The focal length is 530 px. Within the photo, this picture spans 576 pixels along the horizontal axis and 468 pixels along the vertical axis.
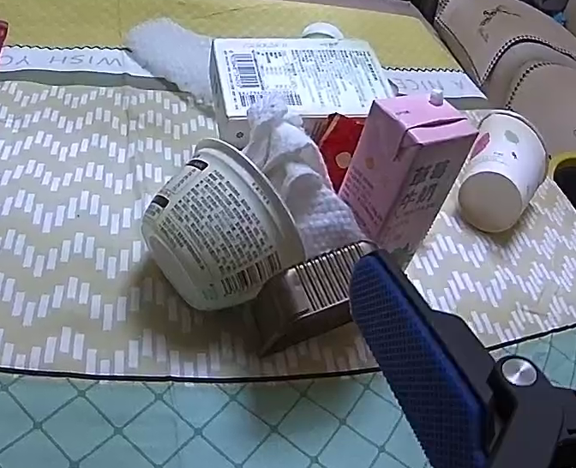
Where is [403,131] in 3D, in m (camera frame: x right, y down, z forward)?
(0.057, -0.046, 0.251)

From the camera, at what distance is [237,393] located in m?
0.264

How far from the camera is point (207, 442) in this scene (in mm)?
241

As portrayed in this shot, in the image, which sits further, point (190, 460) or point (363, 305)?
point (190, 460)

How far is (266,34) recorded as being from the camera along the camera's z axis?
55.3 cm

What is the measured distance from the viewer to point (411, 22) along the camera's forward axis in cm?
65.1

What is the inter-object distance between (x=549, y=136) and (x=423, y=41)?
37.06 inches

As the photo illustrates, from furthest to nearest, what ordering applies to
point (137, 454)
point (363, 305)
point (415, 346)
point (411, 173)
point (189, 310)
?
1. point (189, 310)
2. point (411, 173)
3. point (137, 454)
4. point (363, 305)
5. point (415, 346)

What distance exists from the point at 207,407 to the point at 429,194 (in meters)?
0.156

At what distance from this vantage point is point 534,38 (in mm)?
1647

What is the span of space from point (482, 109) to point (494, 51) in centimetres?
136.4

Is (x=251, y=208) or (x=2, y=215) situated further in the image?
(x=2, y=215)

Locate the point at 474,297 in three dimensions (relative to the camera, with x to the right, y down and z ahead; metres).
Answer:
(0.130, 0.048, 0.351)

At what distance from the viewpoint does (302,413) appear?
265mm

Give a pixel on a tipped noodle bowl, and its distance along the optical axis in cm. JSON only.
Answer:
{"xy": [213, 231], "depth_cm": 25.1}

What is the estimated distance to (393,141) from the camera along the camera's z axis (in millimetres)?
258

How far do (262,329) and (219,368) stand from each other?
0.099ft

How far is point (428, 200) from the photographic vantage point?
28.6 cm
